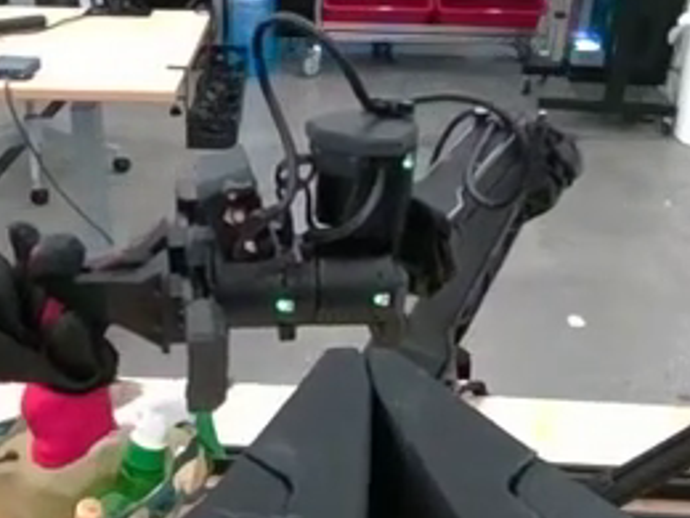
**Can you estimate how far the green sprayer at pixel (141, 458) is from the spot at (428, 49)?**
Roughly 4.21 m.

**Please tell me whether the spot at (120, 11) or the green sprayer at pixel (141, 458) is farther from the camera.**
The spot at (120, 11).

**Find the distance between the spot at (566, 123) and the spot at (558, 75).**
Roughly 0.37 m.

